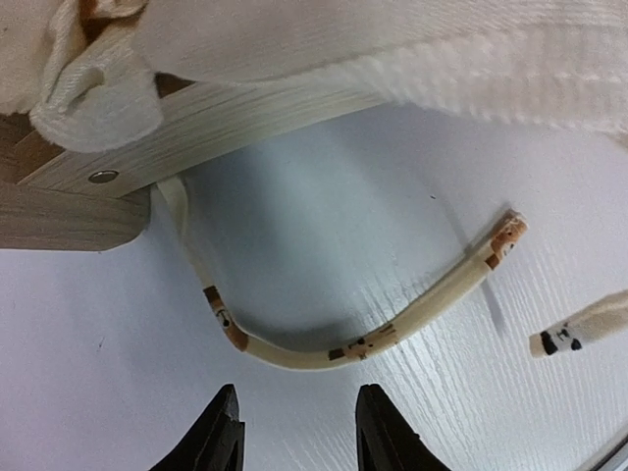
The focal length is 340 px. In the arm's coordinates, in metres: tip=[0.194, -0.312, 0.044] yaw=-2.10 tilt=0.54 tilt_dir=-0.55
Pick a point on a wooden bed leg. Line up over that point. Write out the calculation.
Wooden bed leg: pixel (40, 220)
Spot straight below the gripper: (303, 363)
Gap right in the picture ≈ -0.079 m
Gap up in the picture ≈ 0.054 m
Picture right, in the arm's axes = (cos(yaw), sin(yaw)) = (cos(-2.10), sin(-2.10)) = (-0.505, -0.863)
Picture up, in the arm's axes = (-sin(yaw), cos(yaw)) = (0.863, -0.505)
Move = gap right × picture right + gap up × picture up = -0.079 × (-0.505, -0.863) + 0.054 × (0.863, -0.505) = (0.086, 0.041) m
Goal = tip + move = (0.194, -0.312) + (0.086, 0.041) = (0.280, -0.271) m
Length of the move = √(0.086² + 0.041²) = 0.095 m
Already lined up (within 0.02 m)? 0.095 ≥ 0.02, so no
